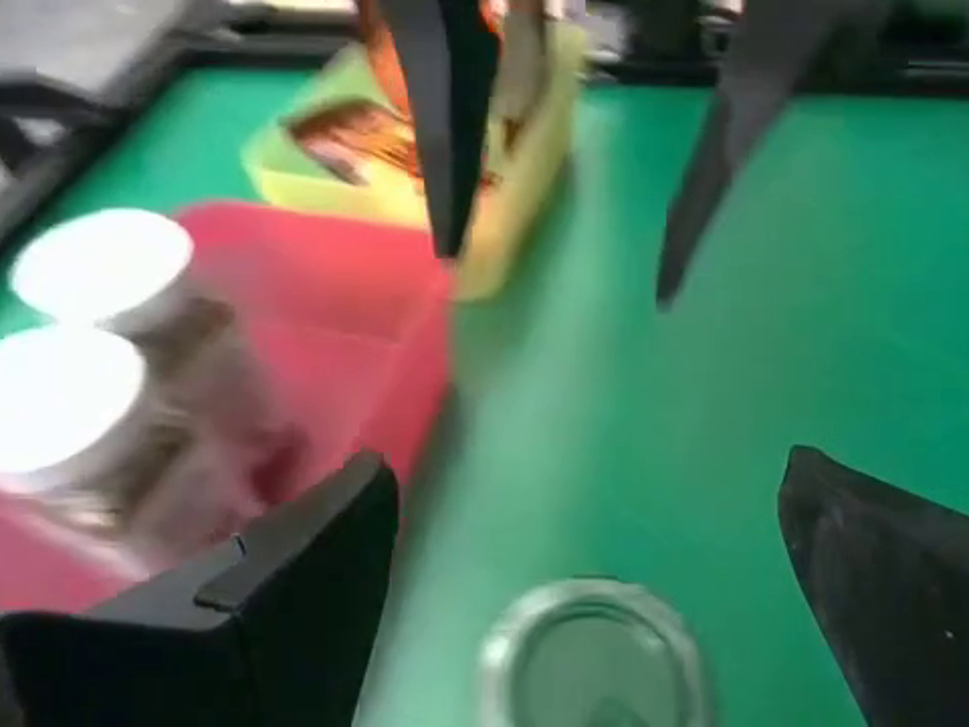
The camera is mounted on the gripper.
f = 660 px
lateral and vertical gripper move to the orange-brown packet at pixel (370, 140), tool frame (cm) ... left: 9.8, then up: 5.2
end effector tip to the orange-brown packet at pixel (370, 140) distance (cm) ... 30.7
